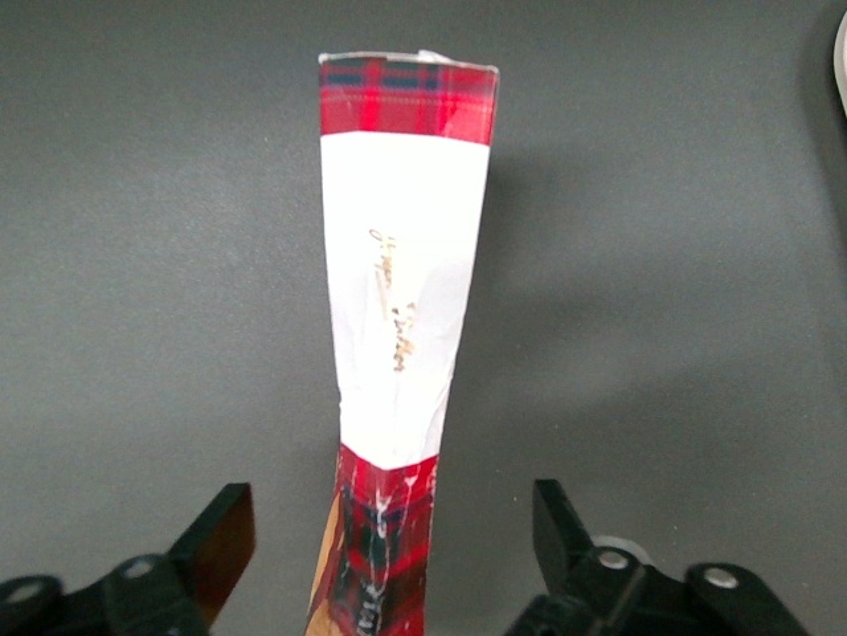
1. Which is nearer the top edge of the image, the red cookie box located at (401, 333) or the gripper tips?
the red cookie box located at (401, 333)
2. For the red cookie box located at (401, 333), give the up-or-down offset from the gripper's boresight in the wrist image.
up by 5.8 centimeters
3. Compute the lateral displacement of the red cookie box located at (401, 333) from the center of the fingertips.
right by 0.6 centimeters
